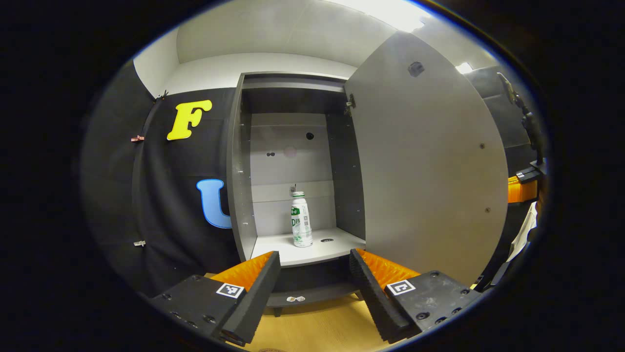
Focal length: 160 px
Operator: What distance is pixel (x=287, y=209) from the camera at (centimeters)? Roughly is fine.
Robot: 65 cm
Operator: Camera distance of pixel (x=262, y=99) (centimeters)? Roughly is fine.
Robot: 50 cm
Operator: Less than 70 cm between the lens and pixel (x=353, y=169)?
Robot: yes
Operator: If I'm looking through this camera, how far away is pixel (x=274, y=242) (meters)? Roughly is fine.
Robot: 0.51 m
